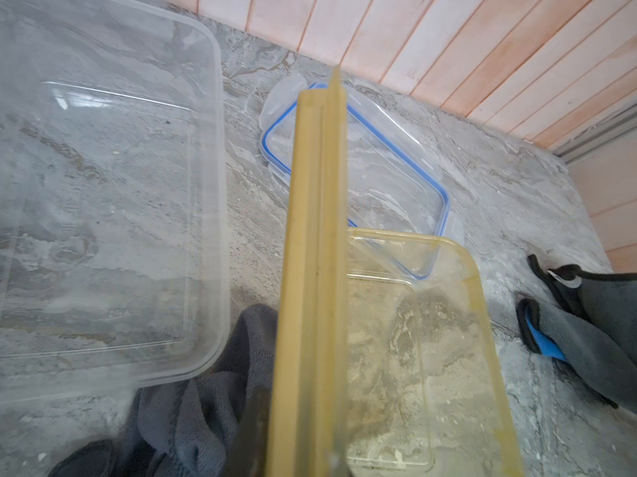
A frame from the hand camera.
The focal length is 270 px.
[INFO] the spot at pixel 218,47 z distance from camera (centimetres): 30.2
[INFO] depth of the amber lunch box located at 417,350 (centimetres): 27.7
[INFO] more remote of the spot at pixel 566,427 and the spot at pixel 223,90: spot at pixel 566,427
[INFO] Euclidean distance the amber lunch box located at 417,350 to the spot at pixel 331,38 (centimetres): 39.6
